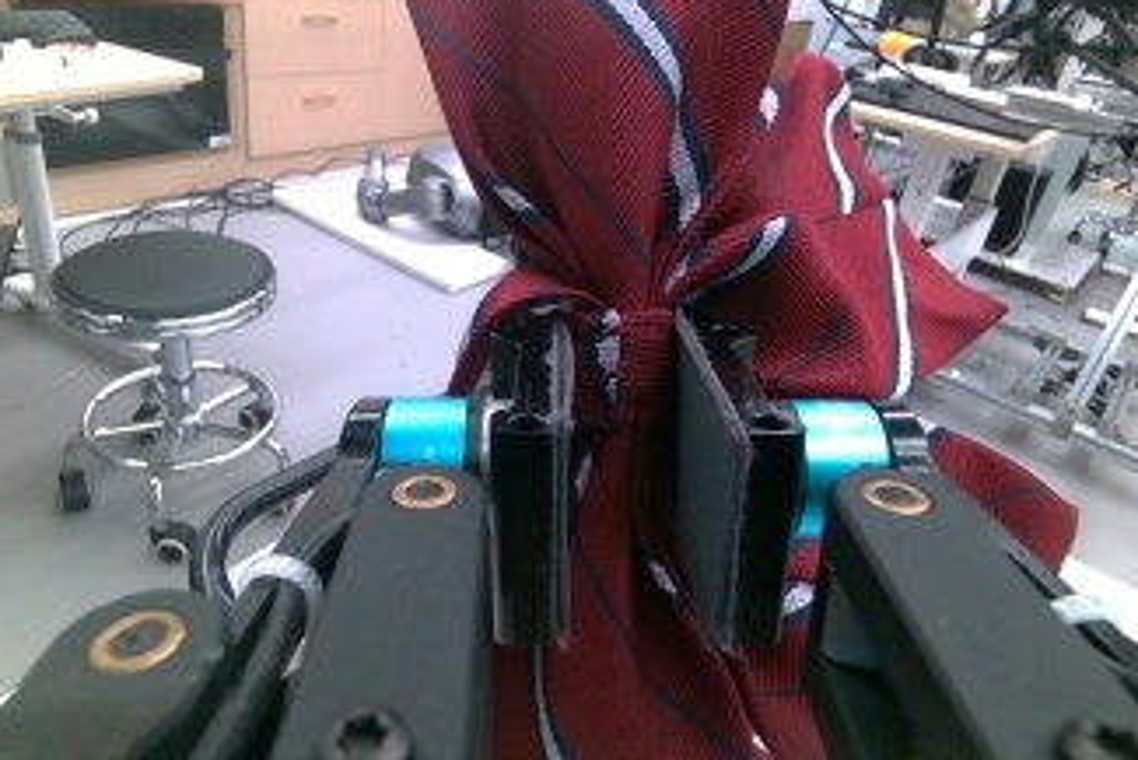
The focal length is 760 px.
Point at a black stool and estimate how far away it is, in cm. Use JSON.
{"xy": [162, 288], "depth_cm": 110.1}
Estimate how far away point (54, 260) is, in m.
1.654
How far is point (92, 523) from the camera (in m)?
1.238
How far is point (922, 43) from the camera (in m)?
2.349
